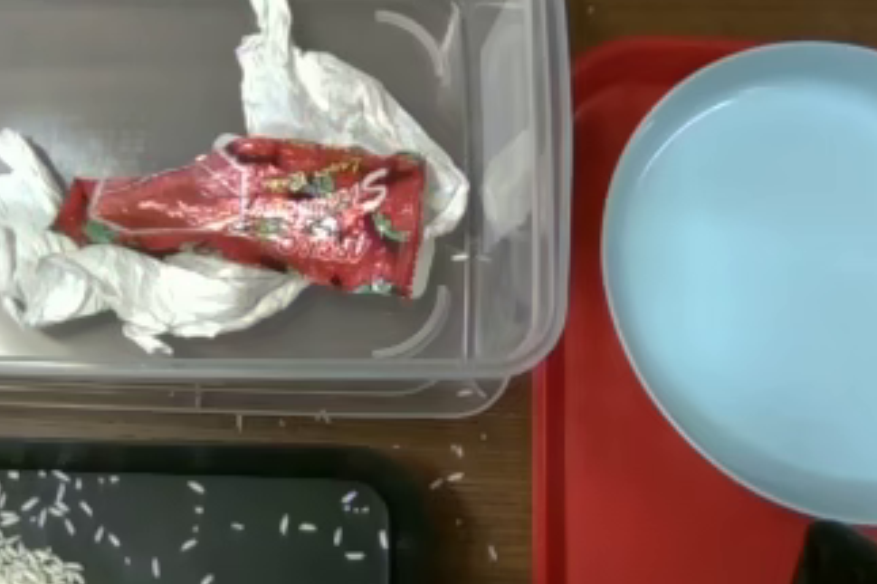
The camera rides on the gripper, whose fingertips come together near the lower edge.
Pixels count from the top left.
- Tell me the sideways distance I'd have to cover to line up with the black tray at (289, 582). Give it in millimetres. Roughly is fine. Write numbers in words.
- twenty-eight millimetres to the left
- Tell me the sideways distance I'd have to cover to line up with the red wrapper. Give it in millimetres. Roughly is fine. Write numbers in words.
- twenty-five millimetres to the left
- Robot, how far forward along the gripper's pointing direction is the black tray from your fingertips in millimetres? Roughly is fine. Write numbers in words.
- one hundred sixty-one millimetres
